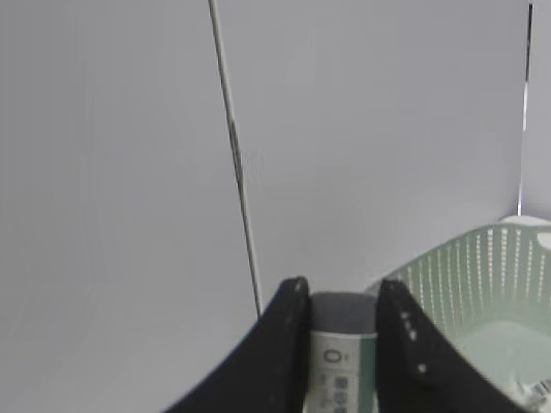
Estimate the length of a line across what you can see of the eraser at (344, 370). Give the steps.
Physical size ~ 1.3 cm
Edge pixels: (310, 370), (373, 370)
Size in the image = 373 - 310 = 63 px
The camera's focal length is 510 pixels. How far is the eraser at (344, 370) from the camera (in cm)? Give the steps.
Distance from the camera = focal length * physical size / size in the image = 510 * 1.3 / 63 = 10.5 cm
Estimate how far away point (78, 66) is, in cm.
26.6
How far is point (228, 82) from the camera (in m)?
0.33
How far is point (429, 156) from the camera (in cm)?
49.8
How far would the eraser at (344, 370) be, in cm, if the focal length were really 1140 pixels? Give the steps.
Distance from the camera = focal length * physical size / size in the image = 1140 * 1.3 / 63 = 23.5 cm
